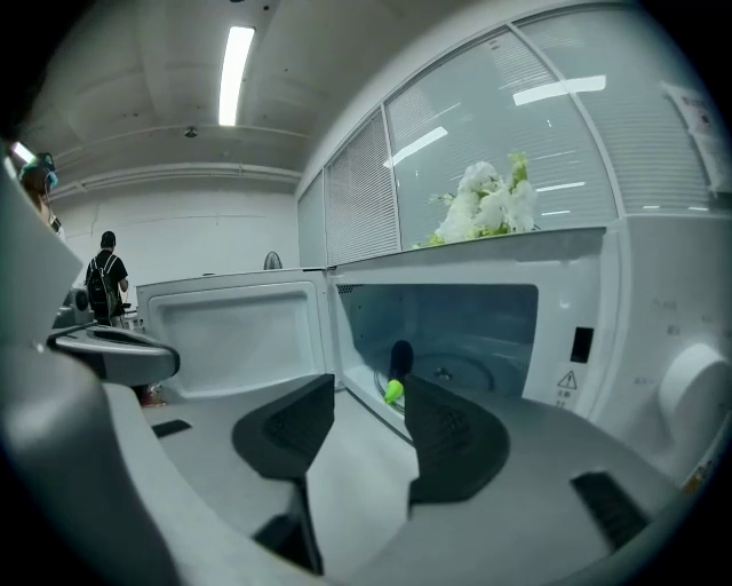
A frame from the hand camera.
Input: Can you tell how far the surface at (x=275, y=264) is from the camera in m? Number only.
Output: 2.27
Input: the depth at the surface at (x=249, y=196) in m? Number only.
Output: 2.36
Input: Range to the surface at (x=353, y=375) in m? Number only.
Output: 0.31
